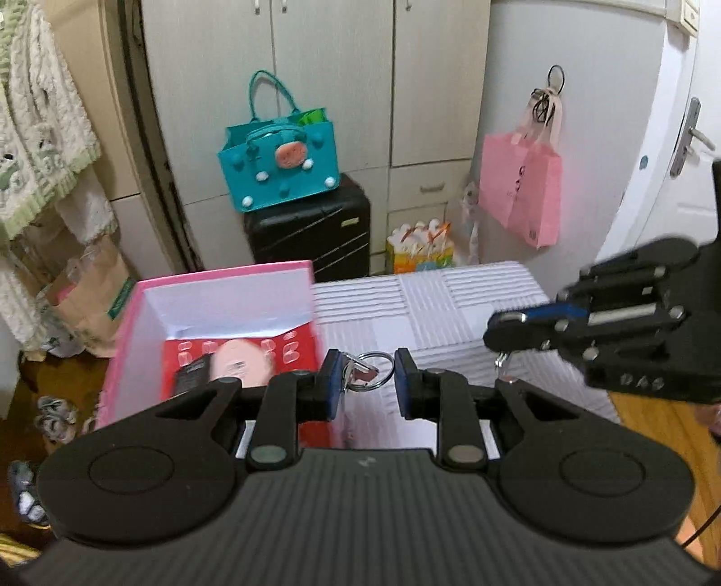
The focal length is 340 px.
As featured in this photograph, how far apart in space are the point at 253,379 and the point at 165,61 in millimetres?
863

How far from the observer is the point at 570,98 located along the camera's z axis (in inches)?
26.15

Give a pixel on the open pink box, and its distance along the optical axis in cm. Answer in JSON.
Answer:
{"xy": [225, 280], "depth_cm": 34.9}

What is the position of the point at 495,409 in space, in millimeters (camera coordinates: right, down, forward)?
(39, 39, 90)

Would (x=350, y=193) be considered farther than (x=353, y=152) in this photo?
No

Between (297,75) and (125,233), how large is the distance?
851 millimetres

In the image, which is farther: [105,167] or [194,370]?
[105,167]

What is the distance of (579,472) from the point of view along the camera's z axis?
47 mm

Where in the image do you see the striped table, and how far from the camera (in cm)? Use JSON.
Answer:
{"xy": [428, 307], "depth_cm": 45.9}

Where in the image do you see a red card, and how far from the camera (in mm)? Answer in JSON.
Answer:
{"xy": [293, 347], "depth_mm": 376}

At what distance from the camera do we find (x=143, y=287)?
32.7 centimetres

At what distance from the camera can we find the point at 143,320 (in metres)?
0.32

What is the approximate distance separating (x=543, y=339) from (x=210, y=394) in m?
0.16

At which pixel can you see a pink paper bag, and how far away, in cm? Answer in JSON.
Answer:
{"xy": [522, 189], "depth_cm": 86.1}

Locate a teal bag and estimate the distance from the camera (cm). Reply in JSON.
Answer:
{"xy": [279, 167], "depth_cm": 78.3}

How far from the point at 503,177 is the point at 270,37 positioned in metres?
0.78

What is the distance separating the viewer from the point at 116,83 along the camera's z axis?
2.288 ft

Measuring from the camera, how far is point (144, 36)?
57.0cm

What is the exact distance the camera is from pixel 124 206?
0.97 metres

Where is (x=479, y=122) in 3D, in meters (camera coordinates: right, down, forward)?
(0.428, -0.582, 1.114)

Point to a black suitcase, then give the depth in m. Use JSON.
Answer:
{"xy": [311, 239], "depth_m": 0.919}

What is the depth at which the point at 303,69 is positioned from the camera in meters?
0.80

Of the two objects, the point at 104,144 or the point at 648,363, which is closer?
the point at 648,363
